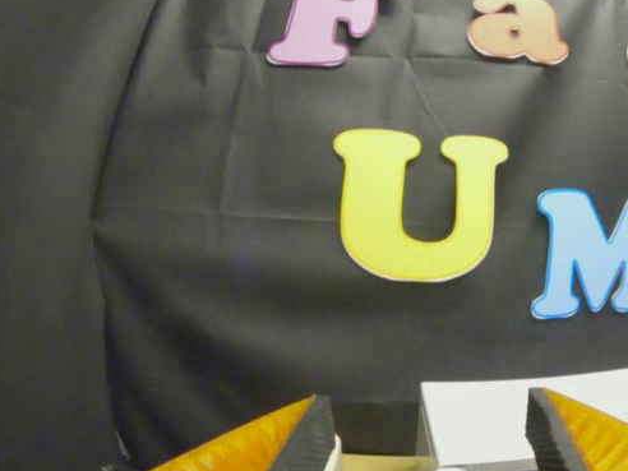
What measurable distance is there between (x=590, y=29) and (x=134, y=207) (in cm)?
122.0

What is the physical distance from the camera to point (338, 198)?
808 millimetres

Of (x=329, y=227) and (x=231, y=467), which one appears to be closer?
(x=231, y=467)

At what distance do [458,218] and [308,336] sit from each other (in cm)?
40.2

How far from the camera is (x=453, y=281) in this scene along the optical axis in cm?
78.0

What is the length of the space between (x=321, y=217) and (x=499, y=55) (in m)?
0.594

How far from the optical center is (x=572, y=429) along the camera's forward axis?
9.7 cm

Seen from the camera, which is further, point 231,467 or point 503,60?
point 503,60

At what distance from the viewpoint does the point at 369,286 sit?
787 millimetres

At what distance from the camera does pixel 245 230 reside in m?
0.810

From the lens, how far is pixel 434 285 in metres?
0.781

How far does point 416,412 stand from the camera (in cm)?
75.7

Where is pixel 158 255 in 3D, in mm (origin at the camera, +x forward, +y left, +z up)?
(804, 324, -49)

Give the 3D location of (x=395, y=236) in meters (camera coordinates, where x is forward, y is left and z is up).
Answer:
(0.785, -0.157, -0.003)

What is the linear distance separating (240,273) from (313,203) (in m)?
0.214

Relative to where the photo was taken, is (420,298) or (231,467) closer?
(231,467)

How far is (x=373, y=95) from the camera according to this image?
2.717 ft

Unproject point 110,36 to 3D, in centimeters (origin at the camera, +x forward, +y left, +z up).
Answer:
(72.6, 49.0, 47.1)

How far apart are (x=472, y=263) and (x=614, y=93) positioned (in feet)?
2.053

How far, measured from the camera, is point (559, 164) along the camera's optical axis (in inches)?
30.36

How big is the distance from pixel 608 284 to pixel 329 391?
0.669m
